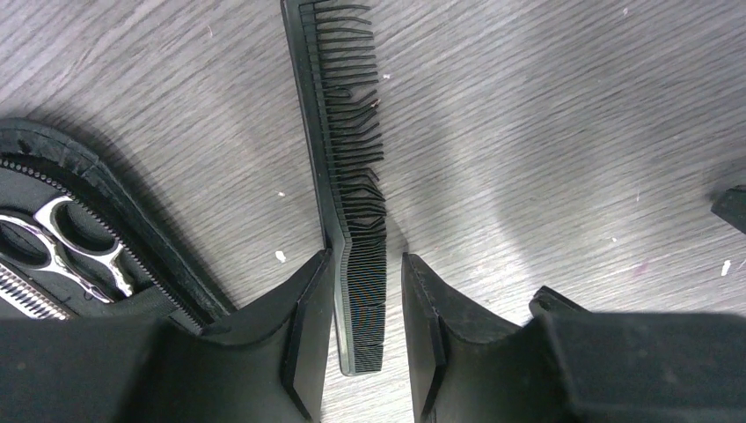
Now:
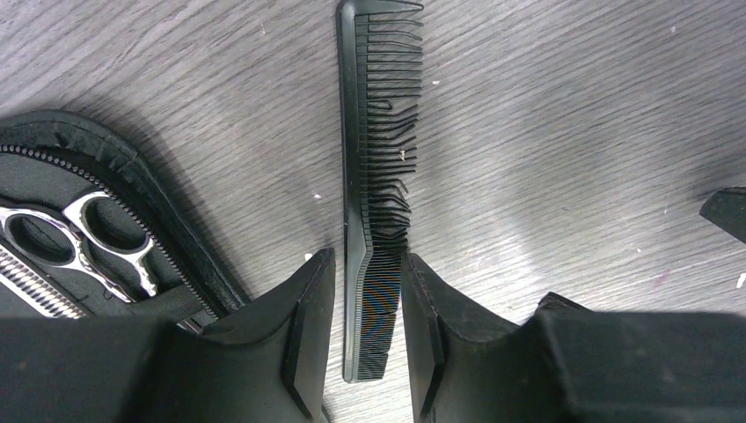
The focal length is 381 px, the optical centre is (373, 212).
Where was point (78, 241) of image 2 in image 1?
[53, 245]
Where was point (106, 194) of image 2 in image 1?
[70, 198]
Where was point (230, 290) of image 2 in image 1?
[203, 289]
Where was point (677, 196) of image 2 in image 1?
[648, 182]
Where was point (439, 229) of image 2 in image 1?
[406, 223]
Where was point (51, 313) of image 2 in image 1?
[36, 314]
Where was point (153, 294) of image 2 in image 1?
[129, 294]
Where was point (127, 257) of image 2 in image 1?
[101, 259]
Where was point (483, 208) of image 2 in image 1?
[448, 201]
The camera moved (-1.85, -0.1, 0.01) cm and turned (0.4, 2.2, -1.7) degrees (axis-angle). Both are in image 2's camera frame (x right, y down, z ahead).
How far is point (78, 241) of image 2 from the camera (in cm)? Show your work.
Match in image 1: (53, 245)
Lens distortion: small
Without the rotation = (53, 245) rotated by (-0.4, -2.2, 1.7) degrees = (26, 239)
Shift in x = 26 - 78 = -52 px
Pixels from centre = 26 - 373 = -347 px
Depth = (focal length * move right - pixels from centre * move ahead) / shift = (381 * (-1.85) - (-347) * 0.01) / (-52) = (-704.85 - (-3.47)) / (-52) = -701.38 / (-52) = 13.5 cm
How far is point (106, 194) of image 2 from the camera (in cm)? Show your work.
Match in image 1: (70, 198)
Lens distortion: small
Without the rotation = (70, 198) rotated by (-0.4, -2.2, 1.7) degrees = (46, 191)
Shift in x = 46 - 106 = -60 px
Pixels from centre = 46 - 373 = -327 px
Depth = (focal length * move right - pixels from centre * move ahead) / shift = (381 * (-1.85) - (-327) * 0.01) / (-60) = (-704.85 - (-3.27)) / (-60) = -701.58 / (-60) = 11.7 cm
